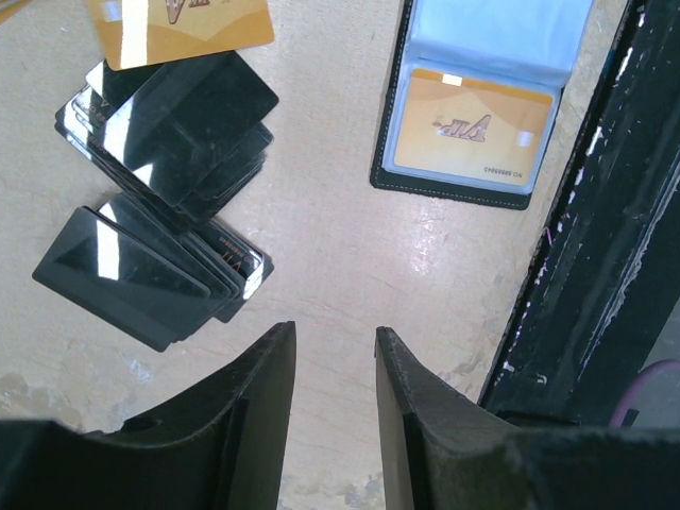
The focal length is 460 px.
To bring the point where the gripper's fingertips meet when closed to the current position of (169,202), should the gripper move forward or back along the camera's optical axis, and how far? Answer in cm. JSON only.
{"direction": "forward", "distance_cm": 10.7}

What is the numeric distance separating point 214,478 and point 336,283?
0.241 metres

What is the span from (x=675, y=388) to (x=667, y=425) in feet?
0.129

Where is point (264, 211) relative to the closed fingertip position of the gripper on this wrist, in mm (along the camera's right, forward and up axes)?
(-44, 134, 52)

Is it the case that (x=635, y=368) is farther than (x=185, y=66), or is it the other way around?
(x=635, y=368)

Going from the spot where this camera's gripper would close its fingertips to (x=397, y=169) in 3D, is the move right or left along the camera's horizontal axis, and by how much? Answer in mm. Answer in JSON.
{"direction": "right", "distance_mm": 36}

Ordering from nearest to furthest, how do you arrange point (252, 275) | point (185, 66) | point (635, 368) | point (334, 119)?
point (185, 66), point (334, 119), point (252, 275), point (635, 368)

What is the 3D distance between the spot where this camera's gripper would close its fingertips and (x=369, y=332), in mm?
175

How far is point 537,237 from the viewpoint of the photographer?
30.2cm

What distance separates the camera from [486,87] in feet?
0.832

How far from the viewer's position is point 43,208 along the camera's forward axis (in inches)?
10.72

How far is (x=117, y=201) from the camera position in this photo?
0.844ft

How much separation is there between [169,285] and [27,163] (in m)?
0.103

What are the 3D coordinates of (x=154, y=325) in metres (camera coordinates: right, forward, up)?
(-0.113, 0.281, -0.043)

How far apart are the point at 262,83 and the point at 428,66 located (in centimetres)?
9.2

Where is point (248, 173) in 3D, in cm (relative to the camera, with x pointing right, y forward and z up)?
(-5.3, 26.7, 4.7)

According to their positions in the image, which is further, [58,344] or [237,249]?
[58,344]

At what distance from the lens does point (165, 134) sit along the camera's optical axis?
0.814 ft

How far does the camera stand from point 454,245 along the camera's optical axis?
30.0 centimetres

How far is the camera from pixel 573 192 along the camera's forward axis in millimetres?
287

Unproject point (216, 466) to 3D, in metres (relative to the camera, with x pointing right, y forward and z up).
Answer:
(-0.017, 0.064, -0.030)

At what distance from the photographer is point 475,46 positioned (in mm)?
248

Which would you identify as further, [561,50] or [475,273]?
[475,273]

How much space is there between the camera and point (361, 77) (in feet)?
0.844

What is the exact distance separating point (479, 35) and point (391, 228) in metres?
0.121

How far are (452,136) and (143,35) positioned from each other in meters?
0.172

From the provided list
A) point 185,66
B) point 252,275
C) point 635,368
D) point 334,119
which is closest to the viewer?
point 185,66
